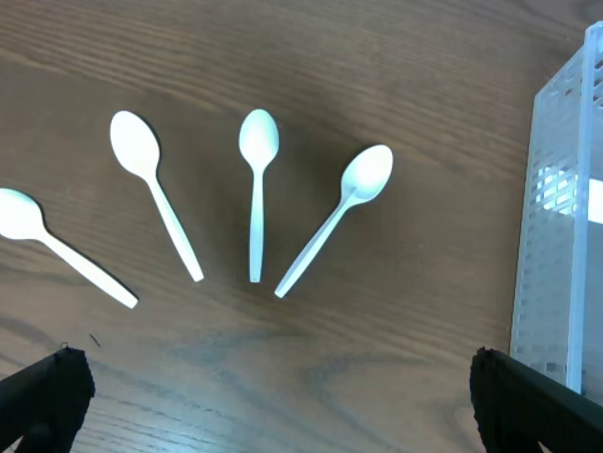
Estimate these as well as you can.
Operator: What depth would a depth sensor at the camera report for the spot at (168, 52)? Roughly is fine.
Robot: 40 centimetres from the camera.
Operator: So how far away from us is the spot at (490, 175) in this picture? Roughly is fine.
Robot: Roughly 41 centimetres.
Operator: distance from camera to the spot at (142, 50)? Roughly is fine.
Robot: Maybe 40 centimetres.
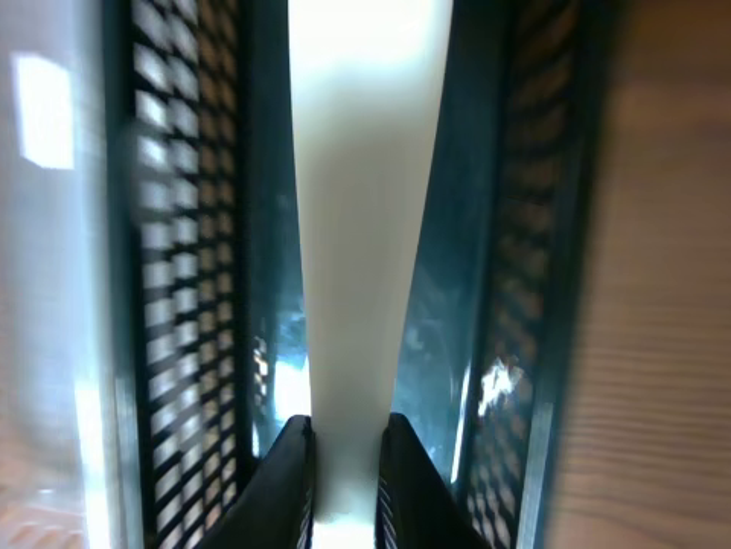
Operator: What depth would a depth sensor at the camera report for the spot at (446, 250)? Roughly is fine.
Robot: 20 centimetres from the camera.
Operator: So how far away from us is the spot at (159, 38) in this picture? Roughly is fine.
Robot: Roughly 14 centimetres.
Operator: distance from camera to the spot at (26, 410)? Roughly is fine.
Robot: Maybe 25 centimetres.
